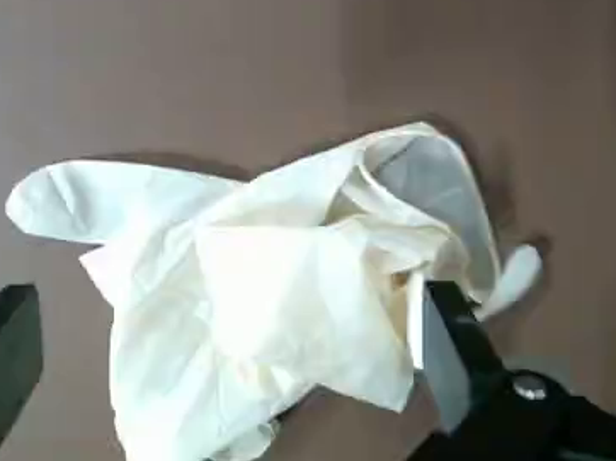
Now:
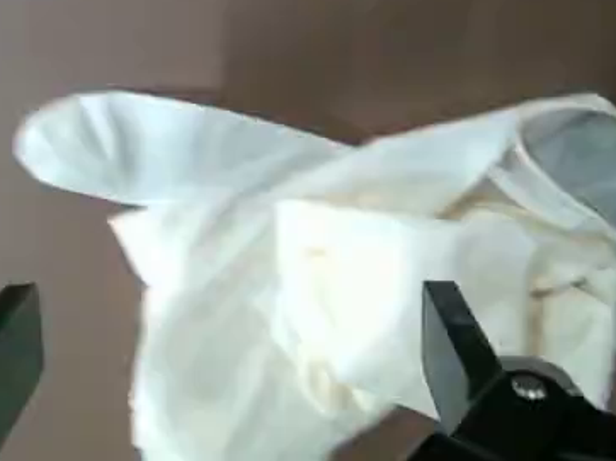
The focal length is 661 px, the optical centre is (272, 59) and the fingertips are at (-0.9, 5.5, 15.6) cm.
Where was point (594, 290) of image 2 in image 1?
[435, 270]
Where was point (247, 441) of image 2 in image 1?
[197, 423]
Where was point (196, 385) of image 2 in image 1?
[153, 380]
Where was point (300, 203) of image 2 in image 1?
[210, 228]
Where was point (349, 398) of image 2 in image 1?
[272, 382]
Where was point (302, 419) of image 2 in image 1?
[237, 401]
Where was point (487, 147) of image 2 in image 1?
[339, 172]
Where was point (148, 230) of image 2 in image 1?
[106, 262]
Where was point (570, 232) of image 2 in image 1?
[410, 227]
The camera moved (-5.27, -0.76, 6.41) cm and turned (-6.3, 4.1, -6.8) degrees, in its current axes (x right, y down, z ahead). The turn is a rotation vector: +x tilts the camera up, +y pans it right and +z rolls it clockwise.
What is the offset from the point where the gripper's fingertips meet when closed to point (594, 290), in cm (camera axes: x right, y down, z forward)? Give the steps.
Same point in image 1: (435, 270)
Lens distortion: small
Corrected for the turn = (435, 270) rotated by (6.3, -4.1, 6.8) degrees = (361, 204)
Disparity in x = 361 - 594 = -233 px
Pixels from centre = 361 - 272 = 89 px
Depth = (focal length * move right - pixels from centre * move ahead) / disparity = (661 * (-5.27) - 89 * 6.41) / (-233) = (-3483.47 - 570.49) / (-233) = -4053.96 / (-233) = 17.4 cm
Right of the camera = (x - centre x) * depth / focal length = (594 - 272) * 17.4 / 661 = 8.5 cm
Down from the camera = (y - centre y) * depth / focal length = (290 - 59) * 17.4 / 661 = 6.1 cm
Offset = (right, down, depth) - fingertips = (8.5, 6.1, 17.4) - (-0.9, 5.5, 15.6) = (9.4, 0.6, 1.8) cm
If I closed now, would that point be between the fingertips? no
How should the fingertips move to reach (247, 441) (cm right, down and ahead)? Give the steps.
Same point in image 1: (197, 423)
Lens distortion: small
Corrected for the turn = (197, 423) rotated by (6.3, -4.1, 6.8) degrees = (117, 324)
Disparity in x = 117 - 247 = -130 px
Pixels from centre = 117 - 272 = -155 px
Depth = (focal length * move right - pixels from centre * move ahead) / disparity = (661 * (-5.27) - (-155) * 6.41) / (-130) = (-3483.47 - (-993.55)) / (-130) = -2489.92 / (-130) = 19.2 cm
Right of the camera = (x - centre x) * depth / focal length = (247 - 272) * 19.2 / 661 = -0.7 cm
Down from the camera = (y - centre y) * depth / focal length = (441 - 59) * 19.2 / 661 = 11.1 cm
Offset = (right, down, depth) - fingertips = (-0.7, 11.1, 19.2) - (-0.9, 5.5, 15.6) = (0.2, 5.6, 3.6) cm
If I closed now, would that point be between the fingertips? no
